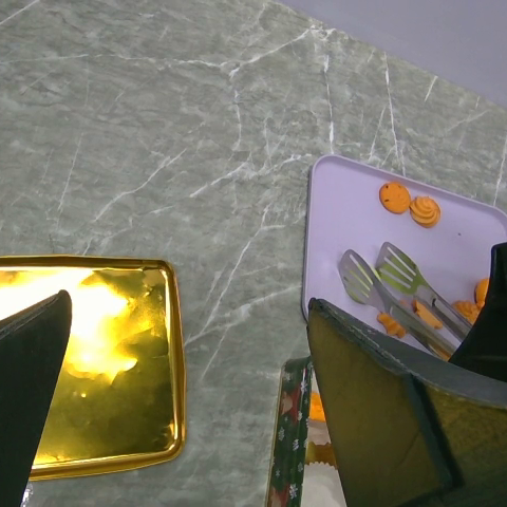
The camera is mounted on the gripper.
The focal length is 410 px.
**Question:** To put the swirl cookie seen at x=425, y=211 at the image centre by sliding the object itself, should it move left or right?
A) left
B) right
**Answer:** A

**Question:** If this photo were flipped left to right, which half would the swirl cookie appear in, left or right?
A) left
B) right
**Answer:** A

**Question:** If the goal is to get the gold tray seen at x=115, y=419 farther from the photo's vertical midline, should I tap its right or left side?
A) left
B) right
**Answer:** B

